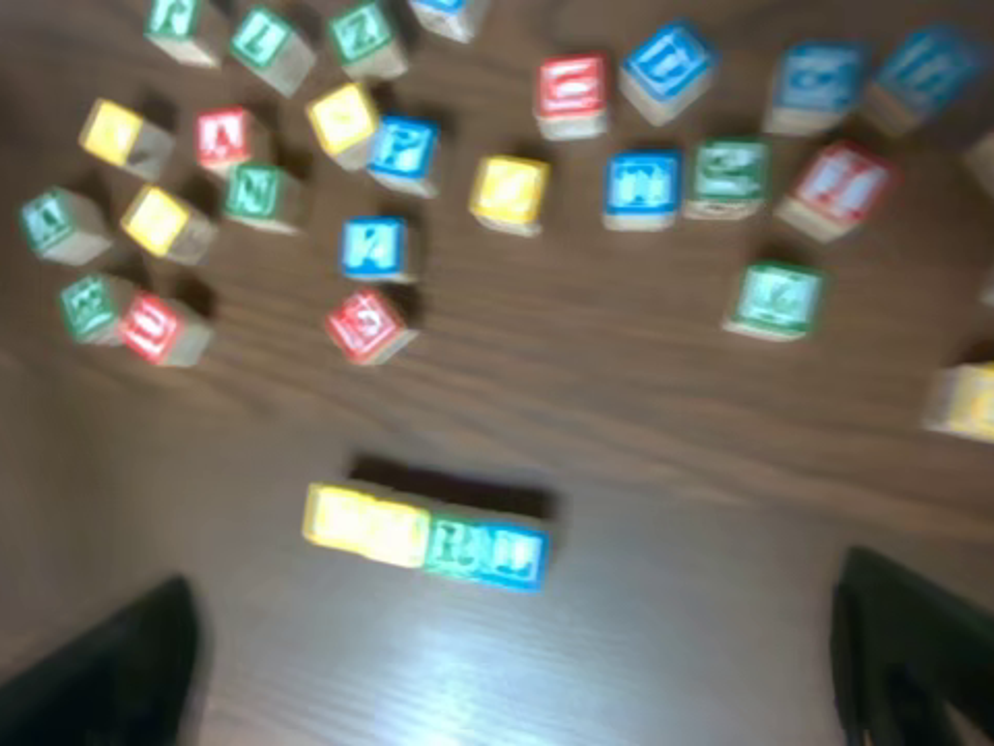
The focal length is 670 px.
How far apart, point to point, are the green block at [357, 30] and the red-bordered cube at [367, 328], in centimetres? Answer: 16.1 cm
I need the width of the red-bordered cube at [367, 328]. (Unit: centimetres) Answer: 3.5 cm
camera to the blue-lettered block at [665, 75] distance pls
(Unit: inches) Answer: 12.8 in
